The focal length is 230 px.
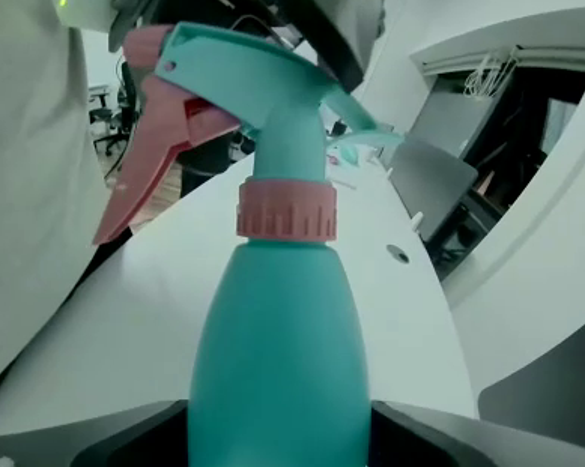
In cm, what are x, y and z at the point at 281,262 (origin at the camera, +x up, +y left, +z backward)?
(-0.9, 0.3, -7.6)

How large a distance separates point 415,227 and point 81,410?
92.2 cm

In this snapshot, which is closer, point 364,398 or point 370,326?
point 364,398

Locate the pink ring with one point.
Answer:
(286,210)

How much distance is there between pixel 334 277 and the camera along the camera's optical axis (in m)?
0.081

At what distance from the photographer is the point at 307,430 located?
0.056 m

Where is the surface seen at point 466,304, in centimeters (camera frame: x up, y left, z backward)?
(-20.8, -59.0, -63.6)

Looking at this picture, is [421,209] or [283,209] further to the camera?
[421,209]

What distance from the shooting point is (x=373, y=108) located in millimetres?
3217

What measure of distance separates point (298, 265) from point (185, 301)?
0.777 ft

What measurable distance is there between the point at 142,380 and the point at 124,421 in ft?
0.540

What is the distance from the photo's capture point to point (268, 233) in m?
0.078

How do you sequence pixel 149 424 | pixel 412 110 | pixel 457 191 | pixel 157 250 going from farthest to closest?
pixel 412 110 > pixel 457 191 > pixel 157 250 > pixel 149 424

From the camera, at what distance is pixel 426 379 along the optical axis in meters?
0.275

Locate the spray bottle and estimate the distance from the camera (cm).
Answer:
[278, 367], 6.3 cm

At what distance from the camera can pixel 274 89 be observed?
79 millimetres

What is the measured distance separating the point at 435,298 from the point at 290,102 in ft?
1.780

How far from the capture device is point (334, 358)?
2.65 inches

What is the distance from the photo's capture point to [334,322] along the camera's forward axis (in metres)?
0.073
